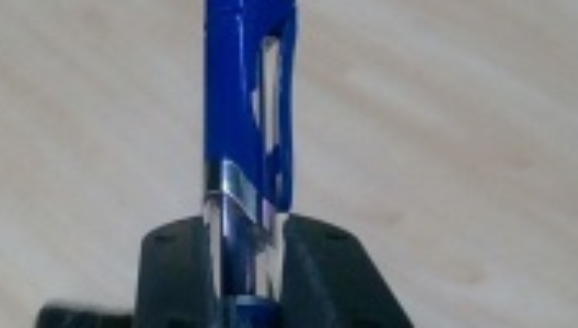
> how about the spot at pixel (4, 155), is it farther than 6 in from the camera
yep
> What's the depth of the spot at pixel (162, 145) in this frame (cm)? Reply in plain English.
In this image, the depth of the spot at pixel (162, 145) is roughly 34.7 cm.
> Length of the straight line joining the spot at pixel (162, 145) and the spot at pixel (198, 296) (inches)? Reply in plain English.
The Euclidean distance from the spot at pixel (162, 145) to the spot at pixel (198, 296) measures 10.7 in.
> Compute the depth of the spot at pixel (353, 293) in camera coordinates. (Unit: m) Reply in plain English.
The spot at pixel (353, 293) lies at roughly 0.082 m from the camera.
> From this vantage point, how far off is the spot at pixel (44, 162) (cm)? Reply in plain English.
The spot at pixel (44, 162) appears at a camera distance of 33.9 cm.
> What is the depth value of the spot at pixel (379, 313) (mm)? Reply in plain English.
From the viewpoint of this photo, the spot at pixel (379, 313) is 79 mm away.
